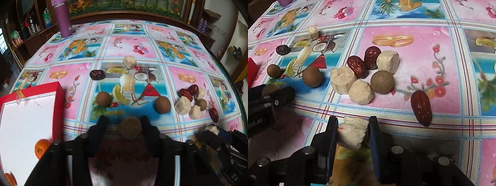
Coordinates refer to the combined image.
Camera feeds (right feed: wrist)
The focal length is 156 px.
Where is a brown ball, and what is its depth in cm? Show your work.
Position in the image: (382, 81)
Endpoints: (379, 70), (385, 94)
Size in pixels = sqrt((385 - 379)^2 + (94 - 70)^2) = 25 px
Actual size ≈ 2.3 cm
Depth = focal length * actual size / size in pixels = 156 * 2.3 / 25 = 14.4 cm
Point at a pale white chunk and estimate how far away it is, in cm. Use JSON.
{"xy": [351, 133], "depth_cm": 10.6}
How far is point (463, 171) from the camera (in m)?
0.084
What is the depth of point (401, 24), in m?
0.208
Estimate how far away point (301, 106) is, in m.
0.175
